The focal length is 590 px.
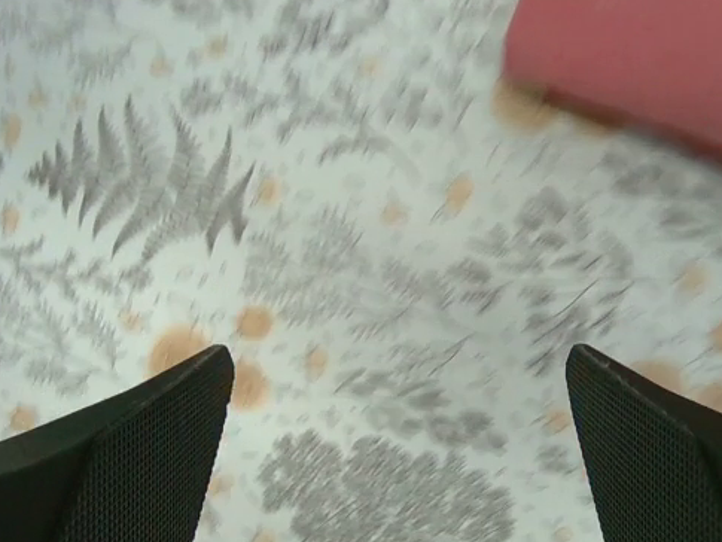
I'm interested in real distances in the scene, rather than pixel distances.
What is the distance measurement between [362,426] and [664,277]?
193 mm

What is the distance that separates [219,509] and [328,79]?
0.895 ft

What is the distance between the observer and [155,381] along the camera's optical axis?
0.379ft

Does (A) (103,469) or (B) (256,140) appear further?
(B) (256,140)

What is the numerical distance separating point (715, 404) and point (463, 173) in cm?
19.0

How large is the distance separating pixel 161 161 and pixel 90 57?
0.280 feet

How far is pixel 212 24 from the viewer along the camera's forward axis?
0.37 metres

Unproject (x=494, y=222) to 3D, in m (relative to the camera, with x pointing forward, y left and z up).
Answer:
(0.334, -0.078, 0.028)

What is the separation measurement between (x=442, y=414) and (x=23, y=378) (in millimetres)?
276

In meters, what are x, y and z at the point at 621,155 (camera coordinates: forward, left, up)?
(0.319, -0.147, 0.065)

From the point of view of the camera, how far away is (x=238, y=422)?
0.36 metres

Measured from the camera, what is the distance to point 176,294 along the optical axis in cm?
37.5

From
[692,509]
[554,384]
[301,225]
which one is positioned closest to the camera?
[692,509]

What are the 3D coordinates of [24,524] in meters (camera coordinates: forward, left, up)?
(0.071, 0.040, -0.030)

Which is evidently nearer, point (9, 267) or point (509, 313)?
point (509, 313)

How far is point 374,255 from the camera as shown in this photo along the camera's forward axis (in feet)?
1.14

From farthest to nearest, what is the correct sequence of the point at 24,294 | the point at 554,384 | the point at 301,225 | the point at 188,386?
the point at 24,294 > the point at 301,225 > the point at 554,384 > the point at 188,386

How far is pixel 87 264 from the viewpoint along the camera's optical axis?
0.39 metres

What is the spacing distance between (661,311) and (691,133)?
97 millimetres

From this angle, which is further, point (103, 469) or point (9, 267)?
point (9, 267)

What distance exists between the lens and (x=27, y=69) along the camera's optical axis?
1.312ft

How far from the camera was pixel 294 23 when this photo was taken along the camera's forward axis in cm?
36.2

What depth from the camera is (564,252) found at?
325 millimetres
